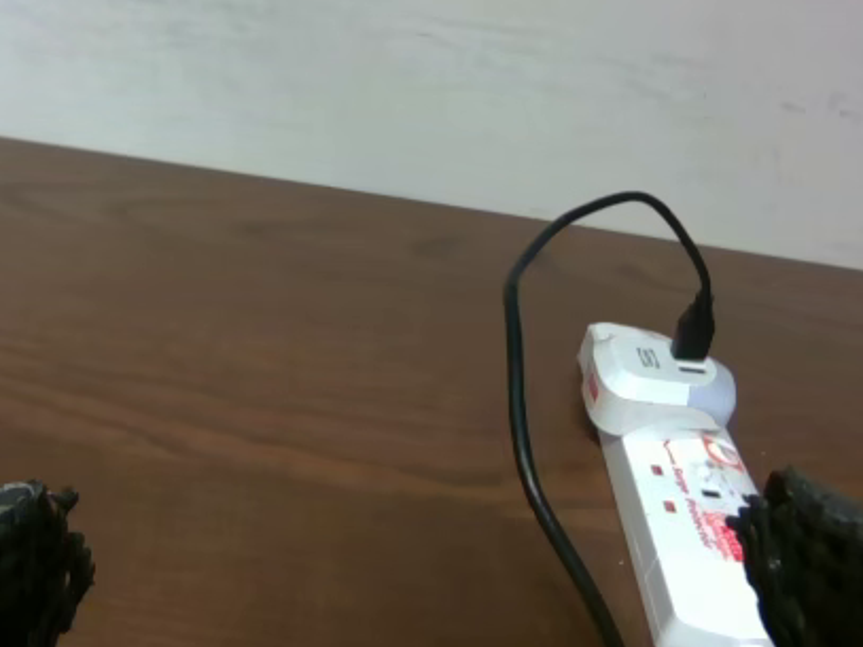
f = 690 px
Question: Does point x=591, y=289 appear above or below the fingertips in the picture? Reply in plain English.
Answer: Point x=591, y=289 appears above the fingertips in the picture.

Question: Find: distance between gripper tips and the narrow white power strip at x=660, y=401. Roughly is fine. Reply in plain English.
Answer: The narrow white power strip at x=660, y=401 sits 28 centimetres from the gripper's fingertips.

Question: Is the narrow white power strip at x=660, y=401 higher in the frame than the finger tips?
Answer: Yes.

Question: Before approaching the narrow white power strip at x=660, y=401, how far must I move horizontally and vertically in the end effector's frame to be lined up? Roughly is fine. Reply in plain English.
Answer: To center the narrow white power strip at x=660, y=401 on the tool axis, the gripper moves 13 centimetres right and 12 centimetres down.

